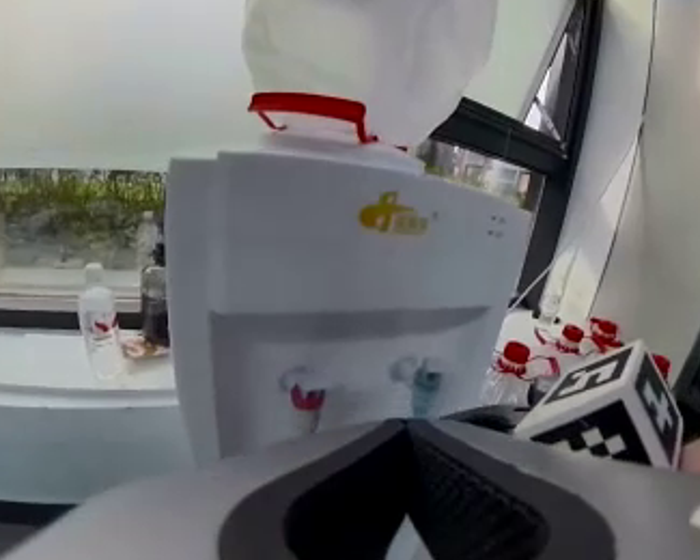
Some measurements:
how far away is the spot at pixel (660, 298) from the camera in this shot
Answer in cm.
84.4 centimetres
how far away is the spot at pixel (231, 287) from the camera in this shot
Answer in cm.
21.1 centimetres
how far away is the dispenser located at (352, 298) from the camera in this shot
Answer in cm.
23.9 centimetres
how far away is the spot at pixel (365, 192) from the camera in this shot
Answer in cm.
21.4 centimetres
how far away is the spot at pixel (578, 313) from the camera in this shot
Answer in cm.
115.4 centimetres
how far away is the spot at pixel (481, 317) from the camera in this shot
Answer in cm.
30.4 centimetres
For this photo, is the spot at pixel (276, 261) or the spot at pixel (630, 326) closer to the camera?
The spot at pixel (276, 261)
